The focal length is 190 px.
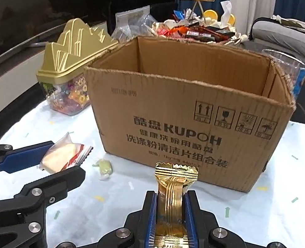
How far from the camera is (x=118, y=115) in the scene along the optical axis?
0.23 meters

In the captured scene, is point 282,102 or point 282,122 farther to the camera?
point 282,102

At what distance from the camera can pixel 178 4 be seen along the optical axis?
2.22m

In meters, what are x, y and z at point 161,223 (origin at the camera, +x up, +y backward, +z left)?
(-0.059, -0.102, -0.005)

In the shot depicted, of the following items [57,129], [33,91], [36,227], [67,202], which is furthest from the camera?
[33,91]

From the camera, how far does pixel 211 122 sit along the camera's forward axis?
18.3 cm

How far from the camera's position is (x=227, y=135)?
18.3 centimetres

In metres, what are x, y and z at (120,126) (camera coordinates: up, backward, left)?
(-0.004, -0.246, 0.042)

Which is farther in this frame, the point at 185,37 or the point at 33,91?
the point at 33,91

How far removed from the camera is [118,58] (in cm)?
27.7

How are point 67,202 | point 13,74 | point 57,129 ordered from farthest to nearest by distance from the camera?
point 13,74 → point 57,129 → point 67,202

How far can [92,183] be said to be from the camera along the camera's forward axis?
26.3 centimetres

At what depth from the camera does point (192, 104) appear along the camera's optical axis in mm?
180

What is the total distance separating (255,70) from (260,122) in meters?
0.14

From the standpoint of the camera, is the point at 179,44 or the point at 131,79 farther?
the point at 179,44

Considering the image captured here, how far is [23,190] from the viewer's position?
9.5cm

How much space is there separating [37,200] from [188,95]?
149mm

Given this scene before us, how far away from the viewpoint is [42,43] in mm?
1135

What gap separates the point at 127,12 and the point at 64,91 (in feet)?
1.13

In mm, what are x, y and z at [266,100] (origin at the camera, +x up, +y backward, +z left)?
(22, -143, -97)

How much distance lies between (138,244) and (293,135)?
0.38 metres

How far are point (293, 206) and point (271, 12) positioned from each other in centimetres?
258.1

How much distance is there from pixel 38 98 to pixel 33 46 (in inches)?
16.76
